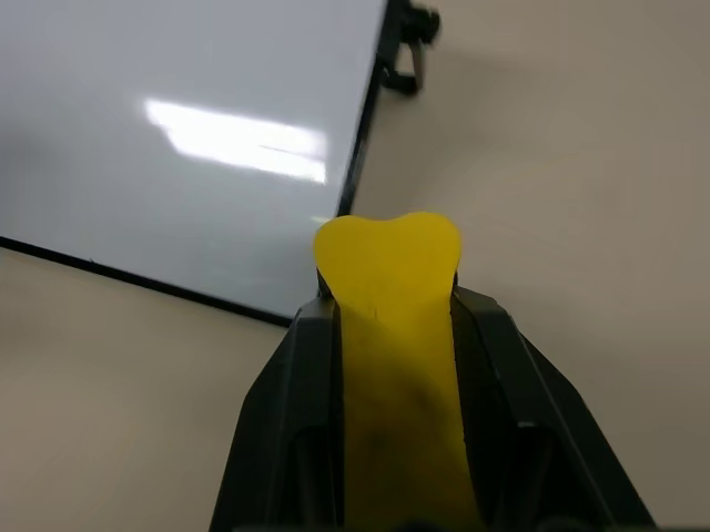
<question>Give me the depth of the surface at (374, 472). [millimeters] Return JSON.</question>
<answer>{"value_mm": 80}</answer>
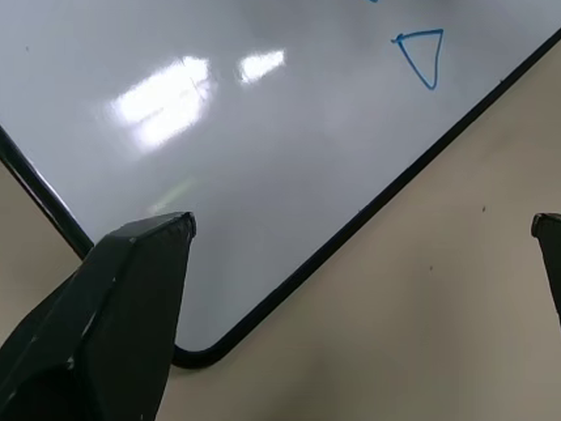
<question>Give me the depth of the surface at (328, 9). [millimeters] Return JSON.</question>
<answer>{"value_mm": 176}</answer>
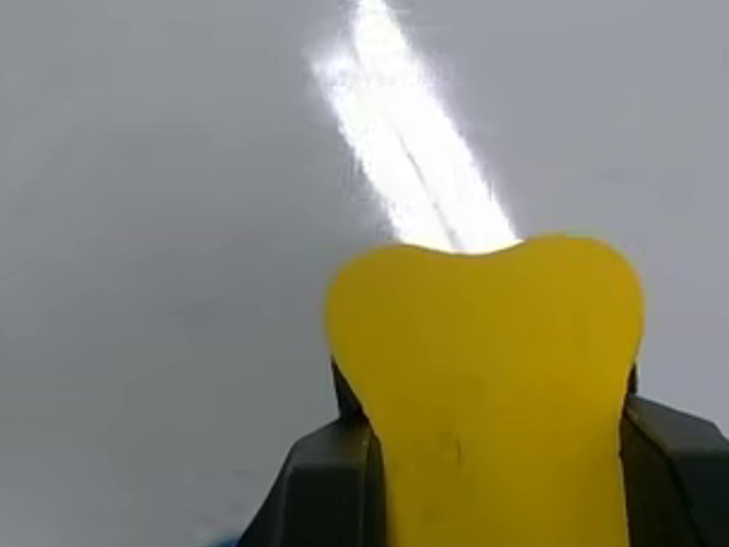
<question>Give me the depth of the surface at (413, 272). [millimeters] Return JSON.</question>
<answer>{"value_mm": 102}</answer>
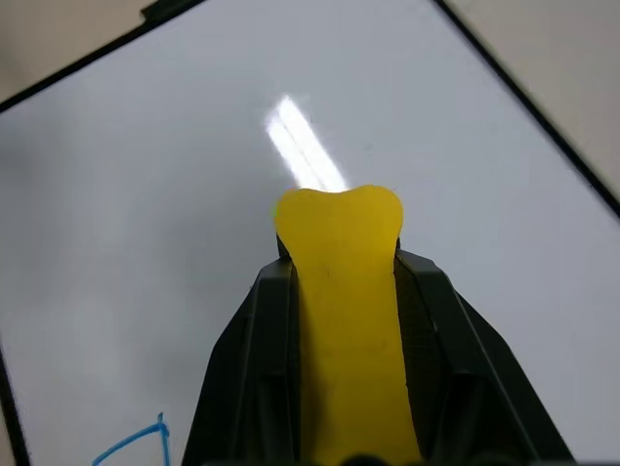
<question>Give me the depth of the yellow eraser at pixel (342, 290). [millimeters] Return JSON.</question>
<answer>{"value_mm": 90}</answer>
